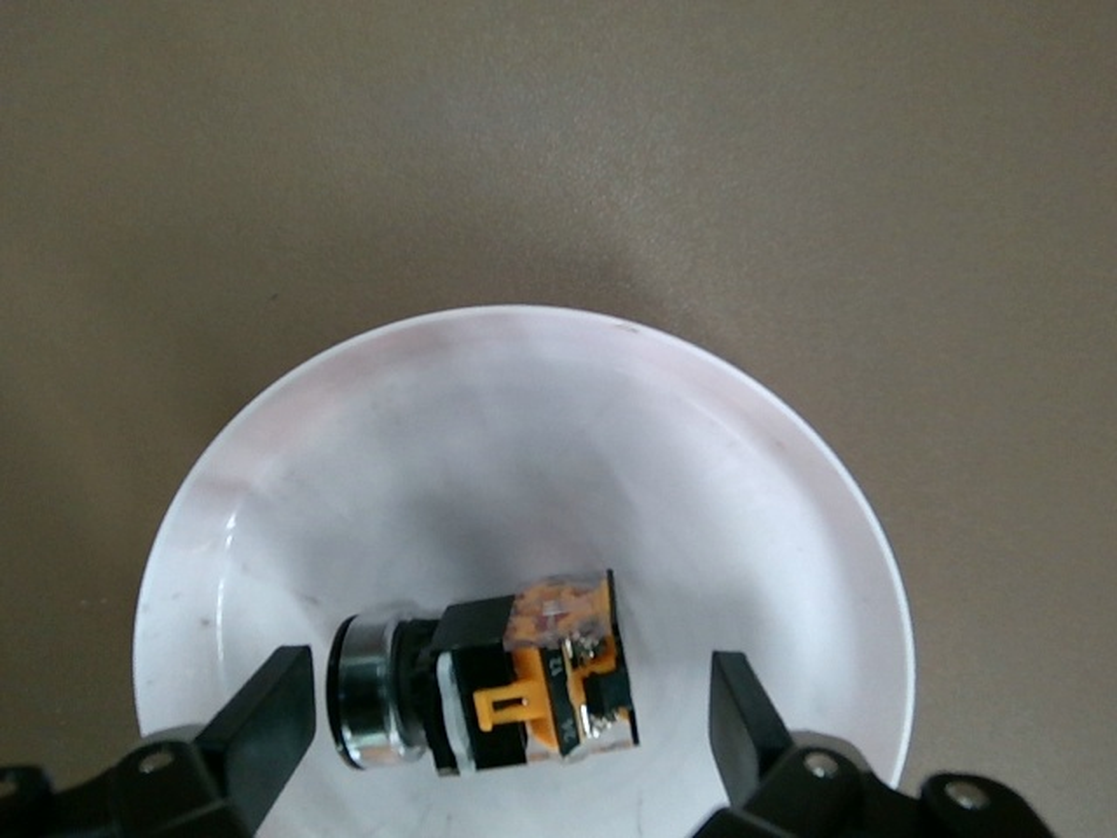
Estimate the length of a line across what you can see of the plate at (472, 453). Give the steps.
Real size: about 17.4 cm
Edge pixels: (147, 571), (896, 571)
Apparent size = 896 - 147 = 749 px
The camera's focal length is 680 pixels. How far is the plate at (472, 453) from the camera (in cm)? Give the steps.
Distance from the camera = focal length * real size / apparent size = 680 * 17.4 / 749 = 15.8 cm
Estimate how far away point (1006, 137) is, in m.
0.157
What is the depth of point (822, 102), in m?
0.157
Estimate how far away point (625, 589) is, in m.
0.173
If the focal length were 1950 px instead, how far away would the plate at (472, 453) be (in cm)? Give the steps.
Distance from the camera = focal length * real size / apparent size = 1950 * 17.4 / 749 = 45.3 cm
